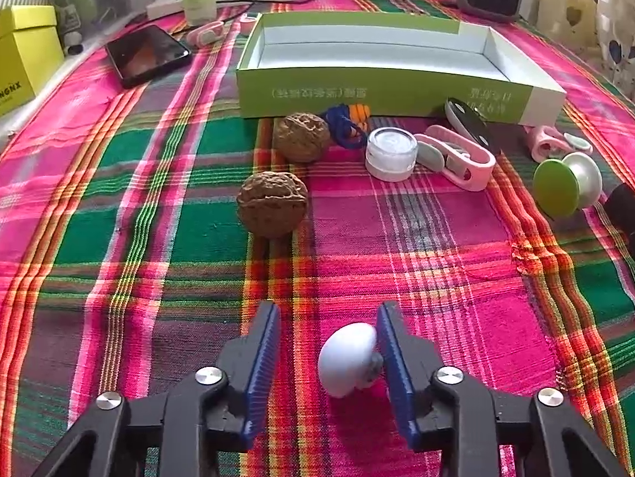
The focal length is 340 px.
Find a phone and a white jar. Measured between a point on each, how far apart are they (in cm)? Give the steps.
Phone: pixel (148, 54), depth ≈ 28.7 cm
White jar: pixel (390, 153), depth ≈ 16.8 cm
Difference across the image ≈ 25.9 cm
Depth difference = 28.7 - 16.8 = 11.9 cm
Straight-line distance = sqrt(difference across the image^2 + depth difference^2) = sqrt(25.9^2 + 11.9^2) = 28.5 cm
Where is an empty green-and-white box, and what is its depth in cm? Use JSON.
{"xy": [383, 92], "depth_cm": 20.6}
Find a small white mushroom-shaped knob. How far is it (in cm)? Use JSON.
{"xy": [347, 366], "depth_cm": 9.8}
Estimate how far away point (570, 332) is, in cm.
12.0
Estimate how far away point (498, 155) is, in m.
0.199
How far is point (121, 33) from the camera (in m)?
0.414
